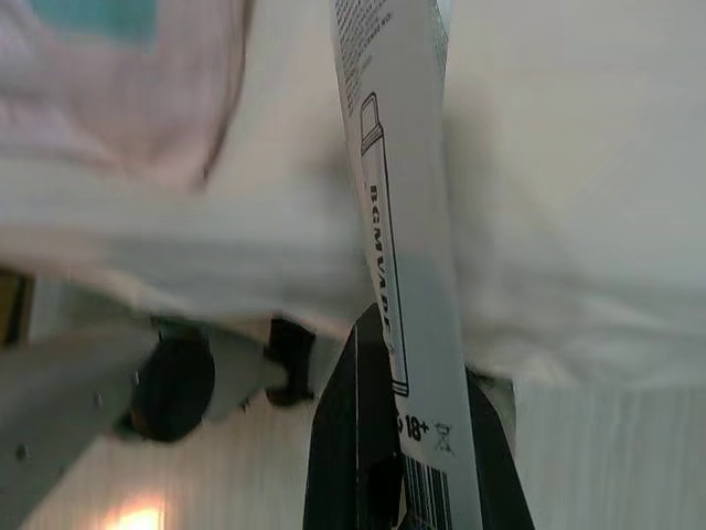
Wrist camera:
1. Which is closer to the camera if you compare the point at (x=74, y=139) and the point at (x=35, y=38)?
The point at (x=35, y=38) is nearer.
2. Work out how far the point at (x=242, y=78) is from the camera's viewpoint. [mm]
Roughly 193 mm.
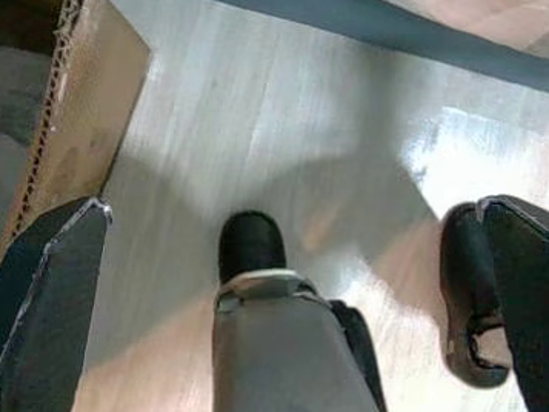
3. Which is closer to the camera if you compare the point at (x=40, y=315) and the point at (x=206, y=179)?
The point at (x=40, y=315) is nearer.
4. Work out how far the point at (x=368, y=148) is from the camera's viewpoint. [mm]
Roughly 641 mm.
